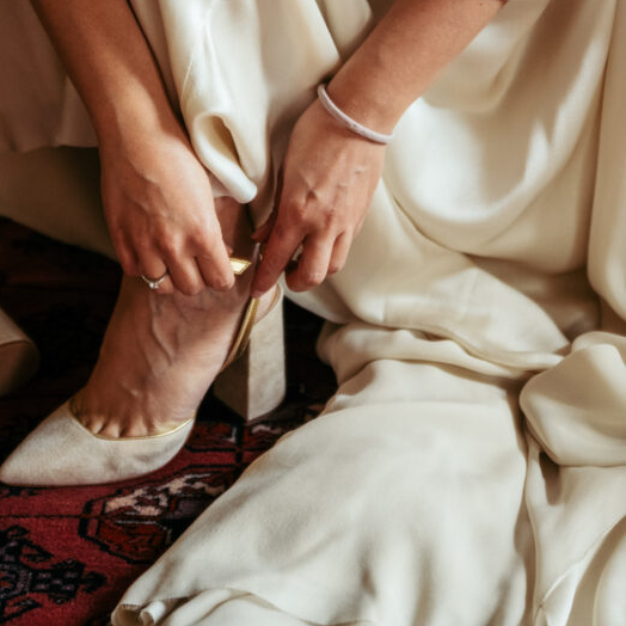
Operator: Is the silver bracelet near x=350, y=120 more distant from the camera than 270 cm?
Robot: No
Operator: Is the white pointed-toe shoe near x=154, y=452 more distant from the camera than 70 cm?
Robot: Yes
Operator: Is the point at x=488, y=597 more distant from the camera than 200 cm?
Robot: No
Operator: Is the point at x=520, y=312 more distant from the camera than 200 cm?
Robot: No
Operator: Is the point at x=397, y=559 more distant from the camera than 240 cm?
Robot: No
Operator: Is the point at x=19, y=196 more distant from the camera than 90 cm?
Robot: Yes
